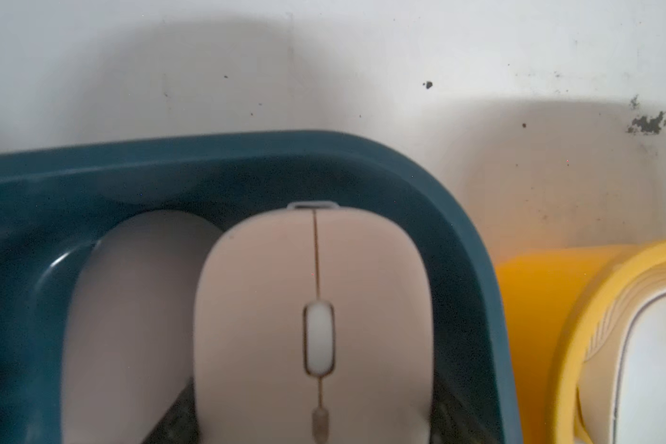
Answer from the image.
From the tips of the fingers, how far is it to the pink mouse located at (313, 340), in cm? 3.3 centimeters
